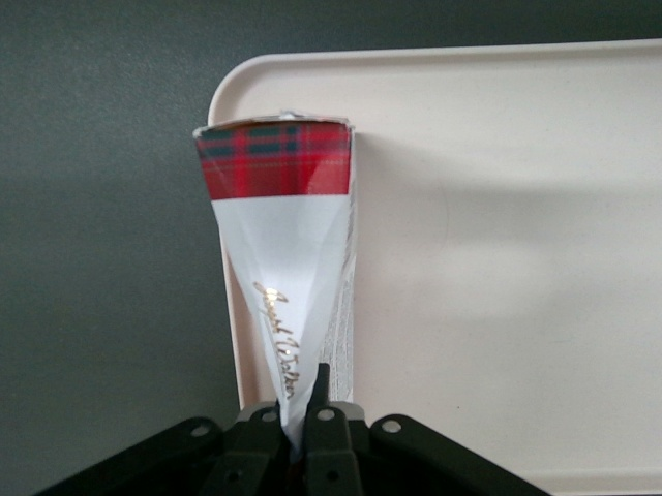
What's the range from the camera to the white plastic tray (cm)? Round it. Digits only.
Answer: 23
